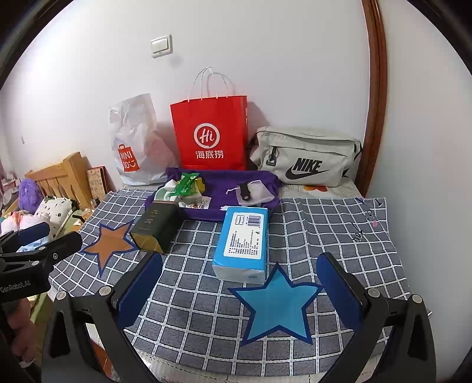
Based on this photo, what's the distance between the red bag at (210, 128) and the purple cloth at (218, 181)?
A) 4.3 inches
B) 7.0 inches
B
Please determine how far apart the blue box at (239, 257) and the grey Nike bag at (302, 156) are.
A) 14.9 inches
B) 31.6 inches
A
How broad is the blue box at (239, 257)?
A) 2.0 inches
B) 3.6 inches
B
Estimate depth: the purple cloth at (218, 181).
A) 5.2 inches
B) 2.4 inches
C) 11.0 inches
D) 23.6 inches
D
